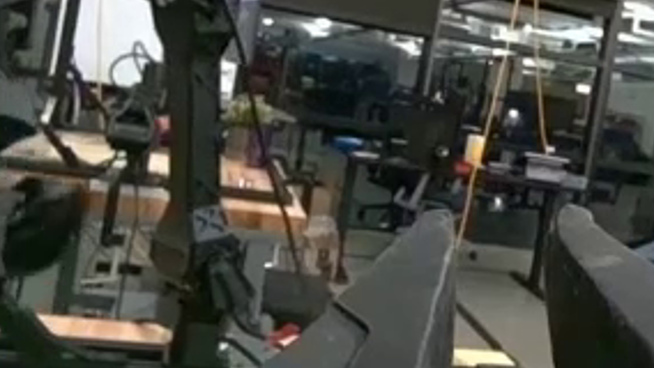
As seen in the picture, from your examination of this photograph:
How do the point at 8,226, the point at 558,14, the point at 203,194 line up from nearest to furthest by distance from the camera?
the point at 8,226, the point at 203,194, the point at 558,14

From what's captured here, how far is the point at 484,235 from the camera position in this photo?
13.856 feet

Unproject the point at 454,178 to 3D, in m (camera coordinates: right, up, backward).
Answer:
(0.633, 0.029, -3.679)

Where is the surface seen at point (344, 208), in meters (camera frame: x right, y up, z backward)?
(0.095, -0.114, -3.752)

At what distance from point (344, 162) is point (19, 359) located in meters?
2.99

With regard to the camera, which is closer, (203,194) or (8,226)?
(8,226)

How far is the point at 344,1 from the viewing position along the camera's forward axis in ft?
14.56

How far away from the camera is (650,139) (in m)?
4.70

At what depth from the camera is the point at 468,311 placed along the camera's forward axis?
3.54m

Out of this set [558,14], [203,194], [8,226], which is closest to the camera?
[8,226]

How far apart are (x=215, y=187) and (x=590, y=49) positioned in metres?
4.31

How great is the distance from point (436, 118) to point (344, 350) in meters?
3.60

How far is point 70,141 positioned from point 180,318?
1.33 m

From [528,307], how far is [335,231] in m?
1.04

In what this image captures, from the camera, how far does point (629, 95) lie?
4.66 metres

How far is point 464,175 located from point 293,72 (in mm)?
1306

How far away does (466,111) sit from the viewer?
145.82 inches

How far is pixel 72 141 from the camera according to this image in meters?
2.00

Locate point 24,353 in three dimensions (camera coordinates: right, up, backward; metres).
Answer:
(-0.272, -0.153, -0.752)

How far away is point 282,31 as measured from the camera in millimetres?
4415

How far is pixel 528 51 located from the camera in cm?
455.8
